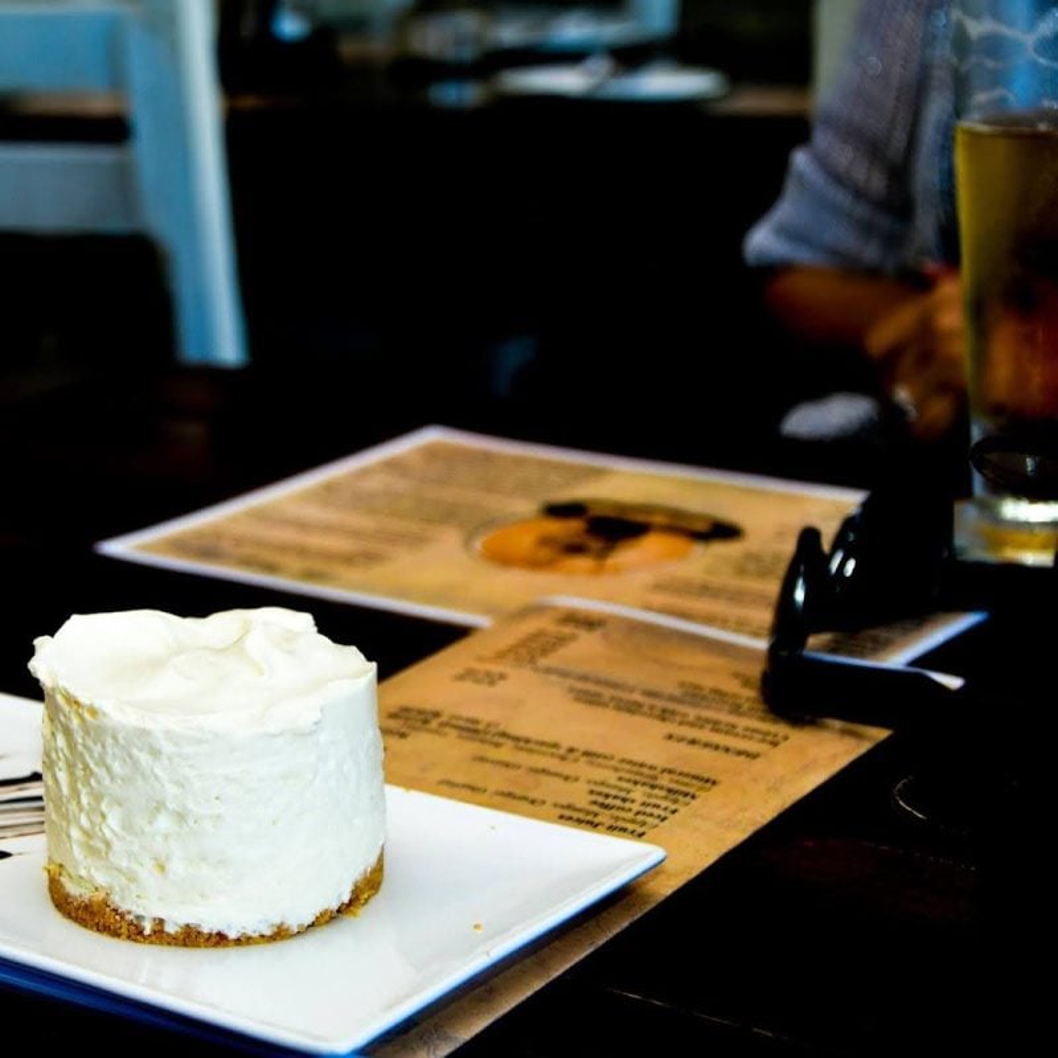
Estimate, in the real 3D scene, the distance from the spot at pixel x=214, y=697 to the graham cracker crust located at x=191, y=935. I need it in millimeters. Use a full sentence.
In the real scene, the spot at pixel x=214, y=697 and the graham cracker crust located at x=191, y=935 are separated by 53mm, point to point.

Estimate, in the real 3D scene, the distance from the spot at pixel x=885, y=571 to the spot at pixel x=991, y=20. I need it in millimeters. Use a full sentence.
In the real scene, the spot at pixel x=885, y=571 and the spot at pixel x=991, y=20 are separated by 188mm, point to point.

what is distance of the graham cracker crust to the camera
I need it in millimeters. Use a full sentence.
Looking through the camera, the graham cracker crust is about 652mm away.

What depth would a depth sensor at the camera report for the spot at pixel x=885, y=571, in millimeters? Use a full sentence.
The spot at pixel x=885, y=571 sits 848mm from the camera.

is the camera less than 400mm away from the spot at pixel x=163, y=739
no

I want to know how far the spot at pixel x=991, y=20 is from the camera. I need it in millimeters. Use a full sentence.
The image puts the spot at pixel x=991, y=20 at a depth of 914mm.

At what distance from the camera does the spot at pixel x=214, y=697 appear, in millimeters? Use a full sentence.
From where the picture was taken, the spot at pixel x=214, y=697 is about 662mm away.

